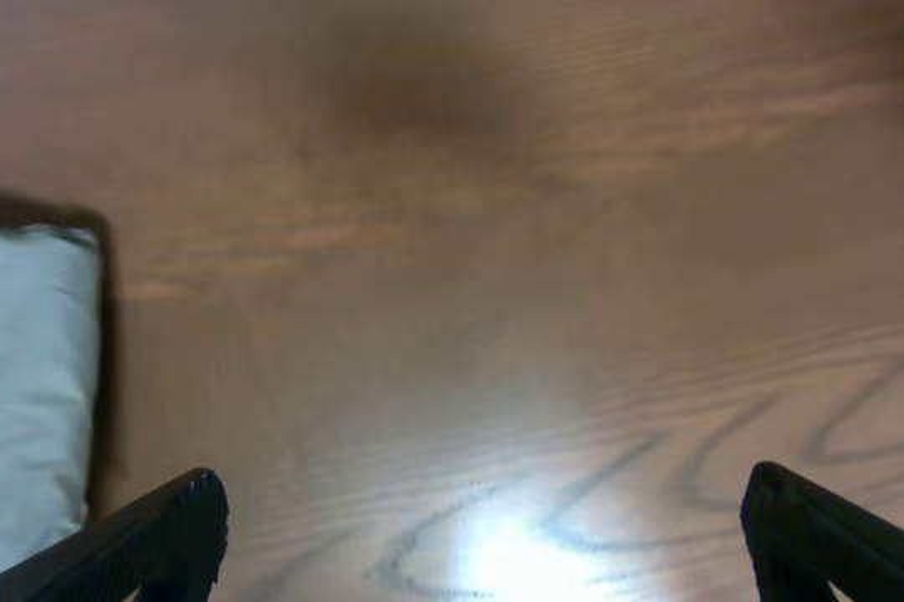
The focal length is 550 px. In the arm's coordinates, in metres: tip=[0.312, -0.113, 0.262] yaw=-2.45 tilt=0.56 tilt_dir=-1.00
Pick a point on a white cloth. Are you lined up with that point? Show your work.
White cloth: at (17, 328)
Going straight down, the gripper lands at: (440, 389)
Gap right in the image ≈ -0.237 m
Gap up in the image ≈ 0.037 m
Image right, in the arm's axes = (cos(yaw), sin(yaw)) = (cos(-2.45), sin(-2.45)) = (-0.770, -0.638)
Image up, in the arm's axes = (-sin(yaw), cos(yaw)) = (0.638, -0.770)
Move = gap right × image right + gap up × image up = -0.237 × (-0.770, -0.638) + 0.037 × (0.638, -0.770) = (0.206, 0.123) m
Target = tip + move = (0.312, -0.113) + (0.206, 0.123) = (0.518, 0.010) m
Distance to move = √(0.206² + 0.123²) = 0.240 m
Lined up (within 0.02 m)? 0.240 ≥ 0.02, so no
